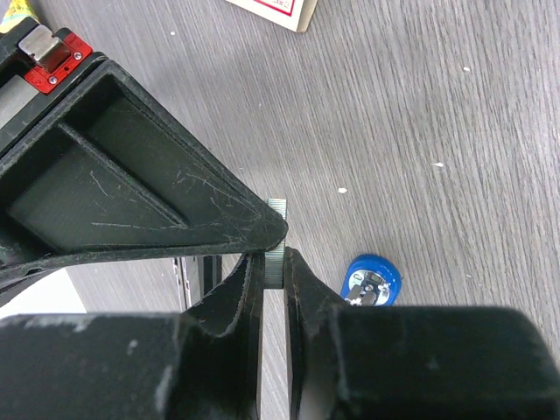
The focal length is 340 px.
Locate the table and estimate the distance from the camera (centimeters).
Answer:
(437, 105), 17.9 centimeters

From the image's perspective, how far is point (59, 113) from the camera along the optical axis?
97 millimetres

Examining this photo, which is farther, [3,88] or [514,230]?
[514,230]

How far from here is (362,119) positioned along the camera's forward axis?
20.3 centimetres

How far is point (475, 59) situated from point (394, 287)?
0.455 feet

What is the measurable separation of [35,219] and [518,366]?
12.6 centimetres

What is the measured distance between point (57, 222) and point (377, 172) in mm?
168

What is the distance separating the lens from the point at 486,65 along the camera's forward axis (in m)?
0.162

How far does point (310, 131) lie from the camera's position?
225 mm

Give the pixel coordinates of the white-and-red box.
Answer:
[276,10]

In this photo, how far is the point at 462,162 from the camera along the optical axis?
0.183m

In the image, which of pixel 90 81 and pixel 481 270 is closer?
pixel 90 81

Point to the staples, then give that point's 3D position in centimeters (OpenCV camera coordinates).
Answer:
(276, 210), at (-0.1, -0.1, 13.2)

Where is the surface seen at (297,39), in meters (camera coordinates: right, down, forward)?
(0.010, -0.104, 0.207)

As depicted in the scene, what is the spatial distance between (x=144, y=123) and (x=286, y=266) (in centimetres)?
6.8

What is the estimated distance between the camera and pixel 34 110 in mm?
97

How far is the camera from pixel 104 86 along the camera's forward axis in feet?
0.336

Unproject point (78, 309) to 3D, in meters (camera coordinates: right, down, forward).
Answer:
(-0.340, 0.163, 0.571)

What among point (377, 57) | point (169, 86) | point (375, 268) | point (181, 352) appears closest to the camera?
point (181, 352)

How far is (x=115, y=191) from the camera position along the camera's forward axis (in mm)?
113
